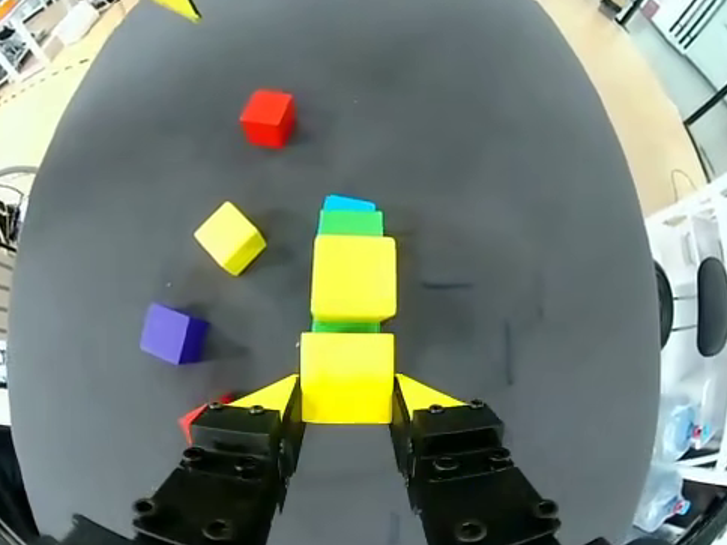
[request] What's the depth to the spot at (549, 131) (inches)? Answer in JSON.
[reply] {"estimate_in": 10}
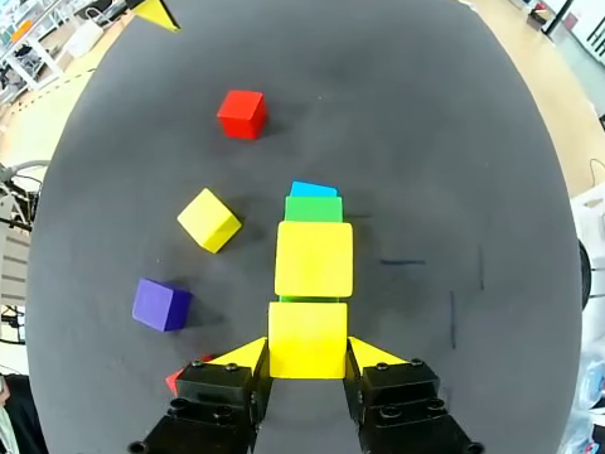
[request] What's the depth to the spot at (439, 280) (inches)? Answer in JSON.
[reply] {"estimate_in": 7}
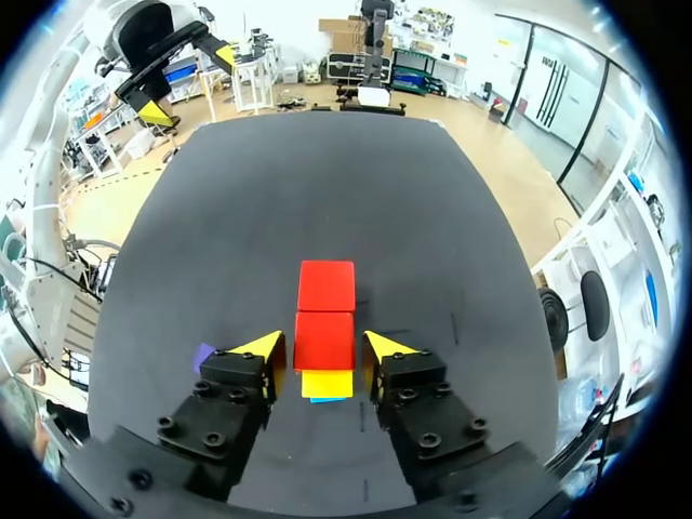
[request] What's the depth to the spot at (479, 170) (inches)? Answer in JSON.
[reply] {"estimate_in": 69}
